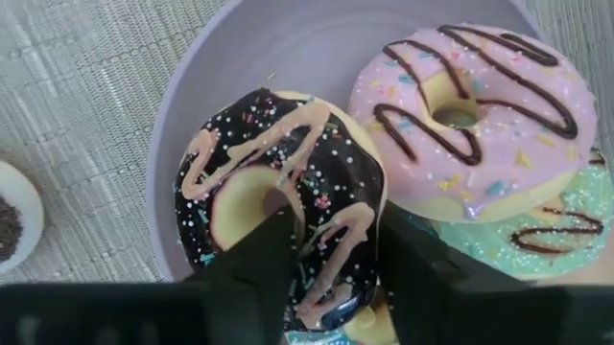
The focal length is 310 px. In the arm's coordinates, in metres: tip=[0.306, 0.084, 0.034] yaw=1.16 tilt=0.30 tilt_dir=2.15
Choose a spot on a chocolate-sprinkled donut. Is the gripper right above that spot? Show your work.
Chocolate-sprinkled donut: pixel (278, 182)
Going straight down, the gripper lands at: (336, 227)
Error right in the picture ≈ -0.020 m
Error up in the picture ≈ 0.016 m
Picture right, in the arm's axes = (cos(yaw), sin(yaw)) = (cos(1.16), sin(1.16)) = (0.399, 0.917)
Picture up, in the arm's axes = (-sin(yaw), cos(yaw)) = (-0.917, 0.399)
Move = error right × picture right + error up × picture up = -0.020 × (0.399, 0.917) + 0.016 × (-0.917, 0.399) = (-0.023, -0.012) m
Goal = tip + move = (0.306, 0.084) + (-0.023, -0.012) = (0.283, 0.072) m
Length of the move = √((-0.023)² + (-0.012)²) = 0.026 m
Lined up (within 0.02 m)? 0.026 ≥ 0.02, so no
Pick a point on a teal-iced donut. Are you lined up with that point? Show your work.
Teal-iced donut: pixel (537, 235)
Going straight down, the gripper lands at: (336, 227)
Error right in the picture ≈ 0.079 m
Error up in the picture ≈ -0.006 m
Picture right, in the arm's axes = (cos(yaw), sin(yaw)) = (cos(1.16), sin(1.16)) = (0.399, 0.917)
Picture up, in the arm's axes = (-sin(yaw), cos(yaw)) = (-0.917, 0.399)
Move = error right × picture right + error up × picture up = 0.079 × (0.399, 0.917) + (-0.006) × (-0.917, 0.399) = (0.037, 0.070) m
Goal = tip + move = (0.306, 0.084) + (0.037, 0.070) = (0.343, 0.154) m
Length of the move = √(0.037² + 0.070²) = 0.079 m
Lined up (within 0.02 m)? 0.079 ≥ 0.02, so no
